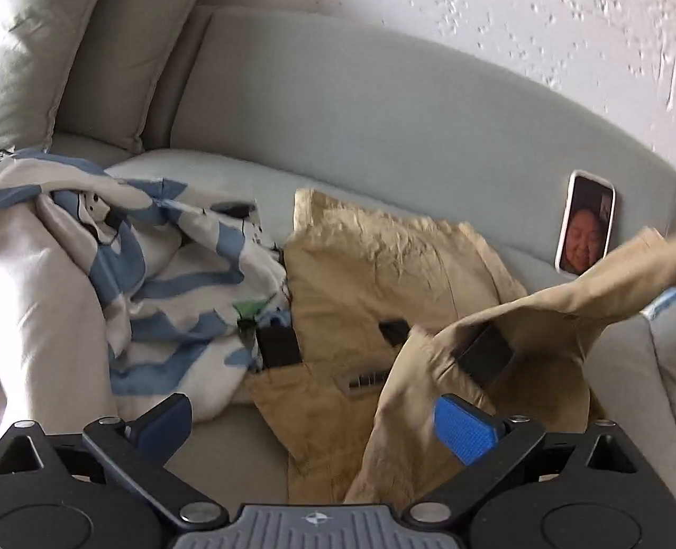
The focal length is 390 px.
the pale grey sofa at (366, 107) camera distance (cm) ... 55
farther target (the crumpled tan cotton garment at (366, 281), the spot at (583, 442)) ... crumpled tan cotton garment at (366, 281)
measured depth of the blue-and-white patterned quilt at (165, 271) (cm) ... 27
